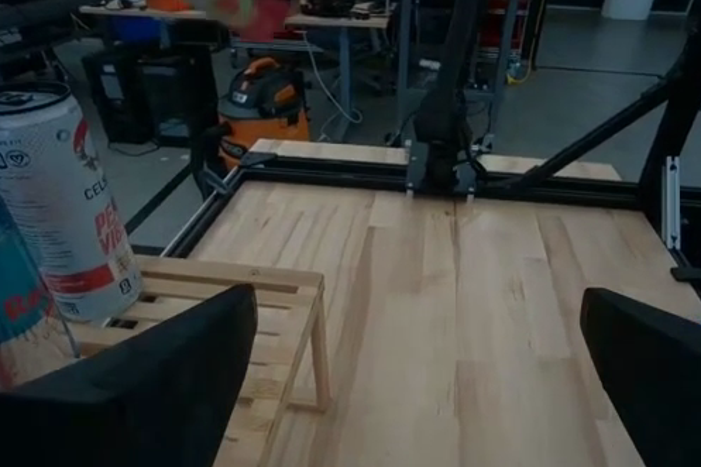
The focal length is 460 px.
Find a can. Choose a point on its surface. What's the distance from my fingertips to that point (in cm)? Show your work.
Where the fingertips would meet: pixel (431, 312), depth: about 11.0 cm
Can: pixel (24, 127), depth: about 24.7 cm
Forward = object depth - fingertip depth = 24.7 - 11.0 = 13.7 cm
Right of the fingertips: about -20.9 cm
Down from the fingertips: about -7.7 cm
Total distance = sqrt(forward^2 + right^2 + down^2) = sqrt(13.7^2 + (-20.9)^2 + (-7.7)^2) = 26.1 cm
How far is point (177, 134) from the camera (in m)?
2.900
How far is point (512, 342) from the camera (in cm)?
54.9
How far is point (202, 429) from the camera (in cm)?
8.0
